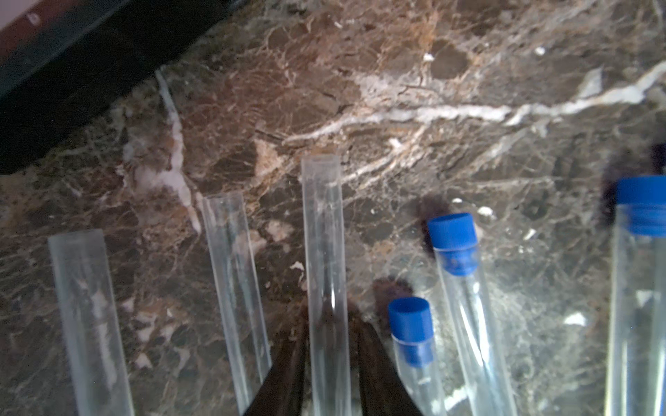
**Question:** How wide does the blue stopper seen at (410, 318) measure? A rough figure will do.
**Answer:** 14mm.

**Question:** depth from camera for the blue stopper seen at (410, 318)
A rough figure will do.
**Answer:** 85mm.

